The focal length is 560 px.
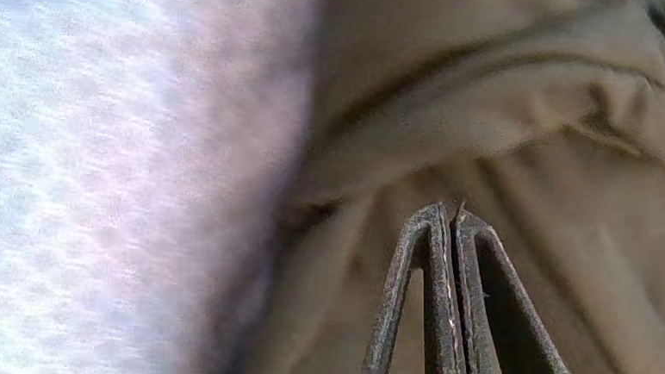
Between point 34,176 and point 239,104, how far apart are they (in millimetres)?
56

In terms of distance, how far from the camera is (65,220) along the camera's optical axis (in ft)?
0.50

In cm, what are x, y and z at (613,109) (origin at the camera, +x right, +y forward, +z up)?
(9.8, 18.9, 2.7)

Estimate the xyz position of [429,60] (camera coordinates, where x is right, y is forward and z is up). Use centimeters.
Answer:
(2.9, 16.9, 3.7)

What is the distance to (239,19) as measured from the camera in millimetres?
166

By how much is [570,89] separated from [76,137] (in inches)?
5.70

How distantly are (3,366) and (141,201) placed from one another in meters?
0.06

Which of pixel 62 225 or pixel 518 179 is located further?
pixel 518 179

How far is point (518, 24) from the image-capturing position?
0.18m

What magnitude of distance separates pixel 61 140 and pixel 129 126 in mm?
16

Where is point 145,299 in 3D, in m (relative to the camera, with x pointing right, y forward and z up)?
(-0.053, 0.166, -0.033)

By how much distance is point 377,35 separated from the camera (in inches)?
6.62

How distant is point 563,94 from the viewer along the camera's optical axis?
0.18 metres

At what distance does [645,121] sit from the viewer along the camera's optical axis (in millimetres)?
201

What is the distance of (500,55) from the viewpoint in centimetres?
17.1

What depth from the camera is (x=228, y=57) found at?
167 mm

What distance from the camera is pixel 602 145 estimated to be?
215 millimetres

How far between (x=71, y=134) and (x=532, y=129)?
13.4 cm

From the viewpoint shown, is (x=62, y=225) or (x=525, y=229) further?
(x=525, y=229)

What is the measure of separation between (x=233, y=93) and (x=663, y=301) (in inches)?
8.49
